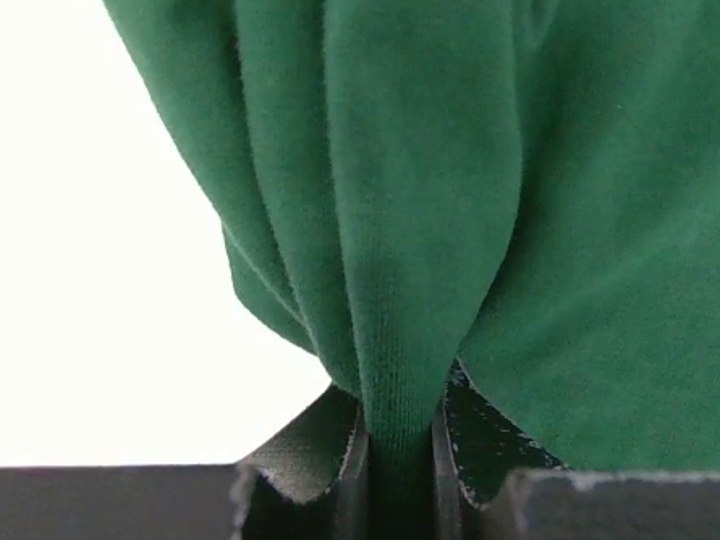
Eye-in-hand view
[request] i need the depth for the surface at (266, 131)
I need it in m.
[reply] About 0.091 m.
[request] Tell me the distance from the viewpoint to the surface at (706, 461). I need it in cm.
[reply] The depth is 15.1 cm.
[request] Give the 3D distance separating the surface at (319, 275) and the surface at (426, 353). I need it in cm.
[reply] Close to 2.0 cm.
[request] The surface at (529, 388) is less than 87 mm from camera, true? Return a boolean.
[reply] false
